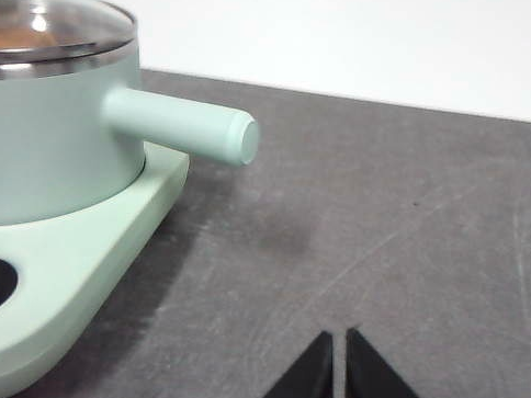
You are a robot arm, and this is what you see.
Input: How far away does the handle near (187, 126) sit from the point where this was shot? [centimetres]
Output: Approximately 26.8cm.
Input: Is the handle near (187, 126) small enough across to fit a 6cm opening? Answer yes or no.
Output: Yes
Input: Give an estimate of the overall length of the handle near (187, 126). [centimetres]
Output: Best guess, 8.7cm.
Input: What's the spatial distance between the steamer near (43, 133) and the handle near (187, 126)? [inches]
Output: Around 2.8in.
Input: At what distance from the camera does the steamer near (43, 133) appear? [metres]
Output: About 0.256m.
